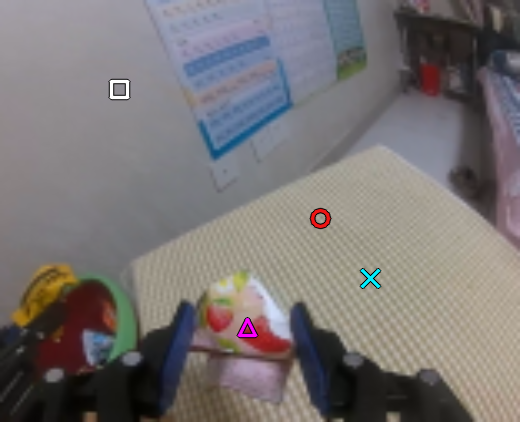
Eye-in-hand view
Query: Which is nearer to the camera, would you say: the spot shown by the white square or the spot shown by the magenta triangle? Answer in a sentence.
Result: The closer one is the spot shown by the magenta triangle.
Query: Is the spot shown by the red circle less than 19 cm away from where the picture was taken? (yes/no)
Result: No
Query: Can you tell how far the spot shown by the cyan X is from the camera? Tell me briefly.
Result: Approximately 31.0 cm.
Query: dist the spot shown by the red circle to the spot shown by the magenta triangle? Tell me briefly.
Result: Somewhere around 32.2 cm.
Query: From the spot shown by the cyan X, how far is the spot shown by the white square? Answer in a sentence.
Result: I get 59.2 cm.
